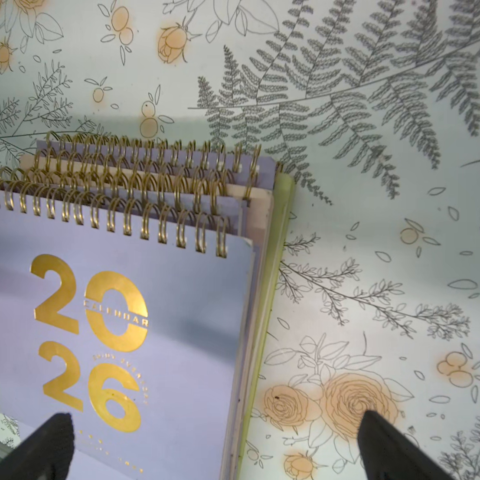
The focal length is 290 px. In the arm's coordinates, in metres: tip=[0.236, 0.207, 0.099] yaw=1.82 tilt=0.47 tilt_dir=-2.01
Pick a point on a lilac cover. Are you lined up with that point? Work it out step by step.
Lilac cover: at (194, 286)
Going straight down, the gripper lands at: (234, 386)
Gap right in the image ≈ -0.017 m
Gap up in the image ≈ 0.038 m
Image right, in the arm's axes = (cos(yaw), sin(yaw)) = (cos(1.82), sin(1.82)) = (-0.247, 0.969)
Image up, in the arm's axes = (-sin(yaw), cos(yaw)) = (-0.969, -0.247)
Move = gap right · image right + gap up · image up = -0.017 · (-0.247, 0.969) + 0.038 · (-0.969, -0.247) = (-0.033, -0.026) m
Target = tip + move = (0.236, 0.207) + (-0.033, -0.026) = (0.203, 0.181) m
Length of the move = √((-0.033)² + (-0.026)²) = 0.042 m
Lined up (within 0.02 m)? 0.042 ≥ 0.02, so no
